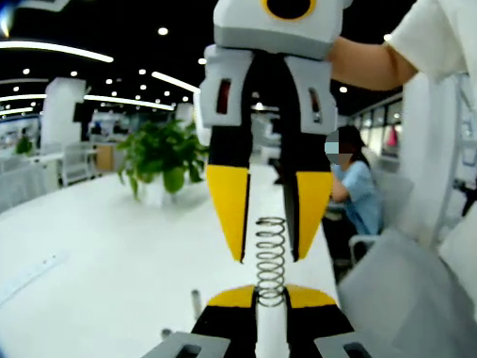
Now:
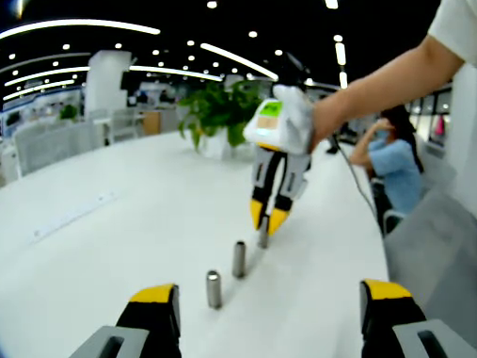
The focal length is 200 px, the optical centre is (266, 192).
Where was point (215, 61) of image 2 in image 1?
[166, 90]
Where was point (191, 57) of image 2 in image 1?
[143, 87]
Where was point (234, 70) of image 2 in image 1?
[185, 98]
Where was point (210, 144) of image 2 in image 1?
[149, 191]
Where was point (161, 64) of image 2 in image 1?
[114, 94]
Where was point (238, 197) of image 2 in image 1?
[175, 256]
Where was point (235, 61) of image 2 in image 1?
[186, 90]
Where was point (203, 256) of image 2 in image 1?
[141, 335]
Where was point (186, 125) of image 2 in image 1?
[125, 171]
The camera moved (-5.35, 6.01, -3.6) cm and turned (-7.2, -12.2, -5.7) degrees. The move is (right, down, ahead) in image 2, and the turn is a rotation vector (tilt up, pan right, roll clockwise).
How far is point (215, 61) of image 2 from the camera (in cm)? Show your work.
Match in image 1: (166, 90)
Lens distortion: too large to triangulate
Depth ≈ 500.3 cm
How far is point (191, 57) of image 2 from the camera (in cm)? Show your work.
Match in image 1: (143, 87)
Lens distortion: too large to triangulate
Depth ≈ 464.8 cm
